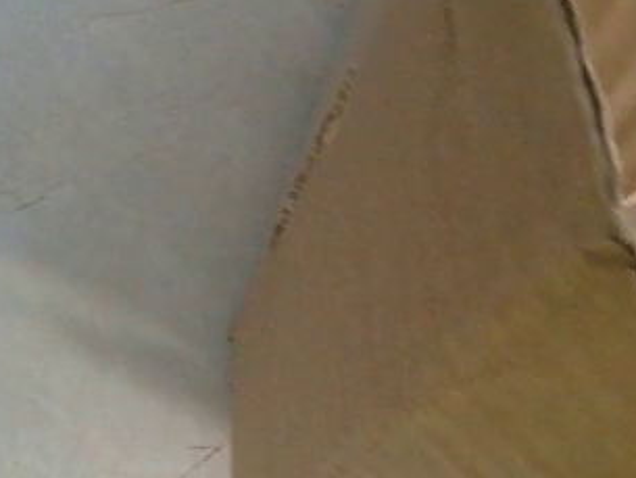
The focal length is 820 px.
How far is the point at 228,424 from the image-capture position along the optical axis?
22.3cm

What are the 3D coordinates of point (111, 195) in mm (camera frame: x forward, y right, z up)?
(227, -56, 12)

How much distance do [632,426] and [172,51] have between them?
207mm

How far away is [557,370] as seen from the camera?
0.254ft

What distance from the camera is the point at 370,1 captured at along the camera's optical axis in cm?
31.1

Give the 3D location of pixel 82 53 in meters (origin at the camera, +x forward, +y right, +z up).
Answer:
(0.236, -0.066, 0.052)

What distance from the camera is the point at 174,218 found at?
0.23 m

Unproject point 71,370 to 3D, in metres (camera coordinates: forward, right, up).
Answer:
(0.205, -0.061, -0.033)

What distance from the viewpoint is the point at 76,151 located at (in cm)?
22.6

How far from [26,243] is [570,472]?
16.2 cm

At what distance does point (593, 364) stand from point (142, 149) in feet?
0.60

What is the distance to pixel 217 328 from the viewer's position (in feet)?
0.76

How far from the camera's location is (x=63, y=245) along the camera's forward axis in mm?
215

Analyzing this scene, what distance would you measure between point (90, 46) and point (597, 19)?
0.17 metres

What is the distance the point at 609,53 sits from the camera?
10.1cm

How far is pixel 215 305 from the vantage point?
23.3 cm

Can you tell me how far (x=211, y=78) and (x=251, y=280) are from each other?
67 millimetres

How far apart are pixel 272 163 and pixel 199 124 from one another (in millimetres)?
26
